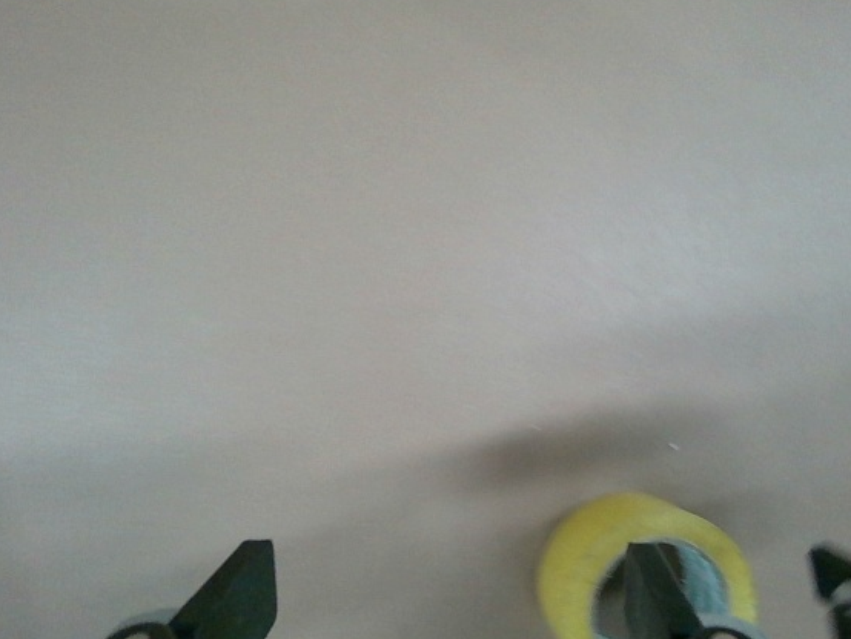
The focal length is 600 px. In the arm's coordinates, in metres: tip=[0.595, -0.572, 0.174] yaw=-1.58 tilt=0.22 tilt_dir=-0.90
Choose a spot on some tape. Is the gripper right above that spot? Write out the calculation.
Tape: pixel (586, 546)
Where the gripper would land: (416, 476)
Offset right in the image ~ 0.087 m
Offset up in the image ~ -0.035 m
Image right, in the arm's axes = (cos(yaw), sin(yaw)) = (cos(-1.58), sin(-1.58)) = (-0.009, -1.000)
Image up, in the arm's axes = (-sin(yaw), cos(yaw)) = (1.000, -0.009)
Move = offset right * image right + offset up * image up = 0.087 * (-0.009, -1.000) + (-0.035) * (1.000, -0.009) = (-0.036, -0.087) m
New position = tip + move = (0.595, -0.572) + (-0.036, -0.087) = (0.559, -0.659) m
Distance to move = sqrt((-0.036)**2 + (-0.087)**2) = 0.094 m
Lined up (within 0.02 m)? 0.094 >= 0.02, so no
